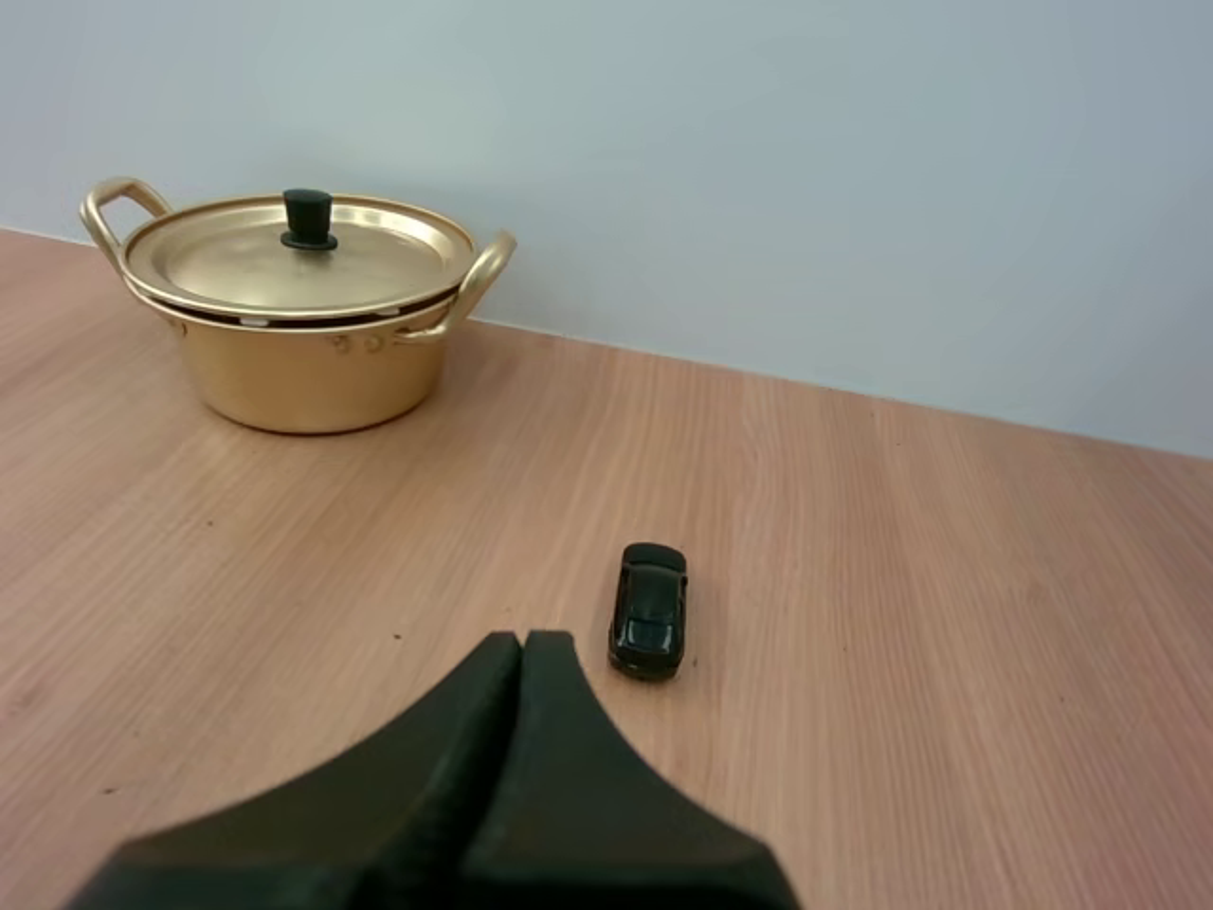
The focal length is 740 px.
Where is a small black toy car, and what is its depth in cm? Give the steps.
Pixel: (651, 605)
Edge pixels: (615, 607), (684, 617)
Apparent size = sqrt((684 - 615)^2 + (617 - 607)^2) = 70 px
Actual size ≈ 2.6 cm
Distance = focal length * actual size / apparent size = 740 * 2.6 / 70 = 27.5 cm
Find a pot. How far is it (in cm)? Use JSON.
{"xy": [304, 332], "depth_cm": 31.7}
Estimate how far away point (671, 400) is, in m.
0.440
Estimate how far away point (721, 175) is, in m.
0.421
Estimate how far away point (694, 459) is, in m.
0.393
